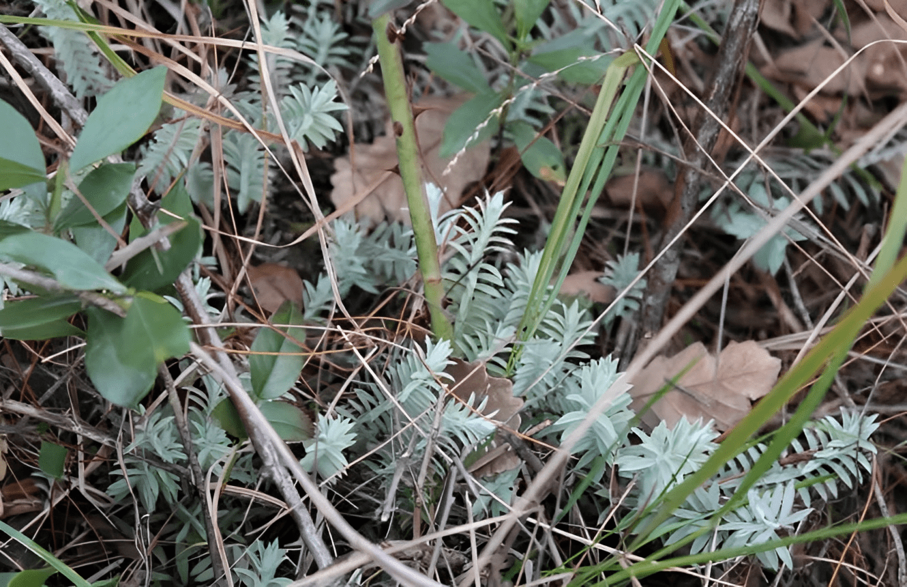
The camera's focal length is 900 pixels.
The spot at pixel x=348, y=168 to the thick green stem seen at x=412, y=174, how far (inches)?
4.7 in
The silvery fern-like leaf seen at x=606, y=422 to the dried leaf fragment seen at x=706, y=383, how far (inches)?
3.5 in
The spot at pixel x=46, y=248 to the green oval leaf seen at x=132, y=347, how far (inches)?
1.6 in
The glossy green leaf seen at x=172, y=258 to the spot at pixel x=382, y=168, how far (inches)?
7.9 in
